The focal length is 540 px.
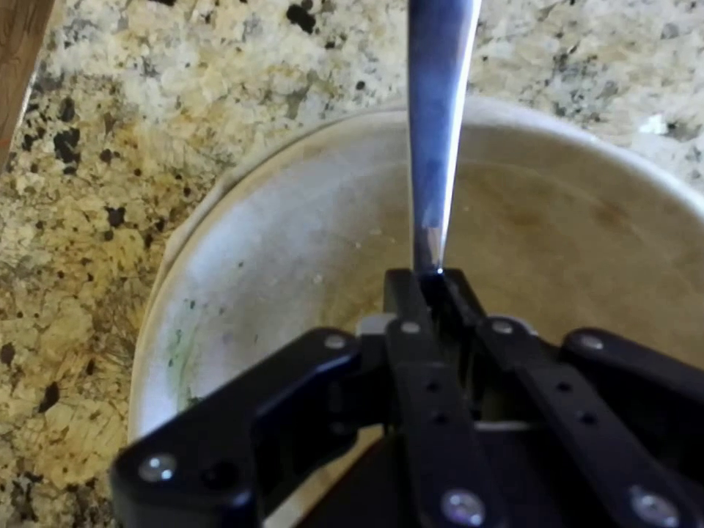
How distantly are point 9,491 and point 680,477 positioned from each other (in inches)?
12.43

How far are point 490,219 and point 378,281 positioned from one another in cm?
5.5

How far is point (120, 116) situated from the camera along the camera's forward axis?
0.276 metres

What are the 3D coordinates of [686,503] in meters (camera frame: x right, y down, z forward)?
(0.043, 0.031, 0.072)

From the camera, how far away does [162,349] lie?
7.26 inches

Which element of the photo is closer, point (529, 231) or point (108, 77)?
point (529, 231)

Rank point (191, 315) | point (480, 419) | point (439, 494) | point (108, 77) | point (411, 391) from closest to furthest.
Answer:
point (439, 494) < point (411, 391) < point (480, 419) < point (191, 315) < point (108, 77)

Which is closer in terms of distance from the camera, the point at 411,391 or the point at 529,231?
the point at 411,391

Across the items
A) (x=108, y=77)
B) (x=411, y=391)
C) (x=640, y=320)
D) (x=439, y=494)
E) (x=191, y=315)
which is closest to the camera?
(x=439, y=494)

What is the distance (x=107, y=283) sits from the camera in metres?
0.273

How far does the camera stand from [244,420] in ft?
0.307

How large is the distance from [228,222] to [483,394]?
101 mm

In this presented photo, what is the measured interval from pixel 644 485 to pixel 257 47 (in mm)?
247

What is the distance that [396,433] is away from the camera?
92 mm

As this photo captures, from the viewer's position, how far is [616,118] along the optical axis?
22.5 cm

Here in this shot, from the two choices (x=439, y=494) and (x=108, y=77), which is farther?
(x=108, y=77)

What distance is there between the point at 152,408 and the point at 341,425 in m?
0.092

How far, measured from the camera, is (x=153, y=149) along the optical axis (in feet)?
0.888

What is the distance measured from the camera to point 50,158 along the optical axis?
0.933ft

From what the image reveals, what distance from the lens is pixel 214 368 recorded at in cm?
20.2

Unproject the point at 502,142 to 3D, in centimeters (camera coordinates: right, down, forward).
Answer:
(4.4, -3.6, 16.0)

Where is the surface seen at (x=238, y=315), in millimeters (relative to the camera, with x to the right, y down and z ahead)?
(-43, 20, 204)

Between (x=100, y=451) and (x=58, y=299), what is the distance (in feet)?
0.269
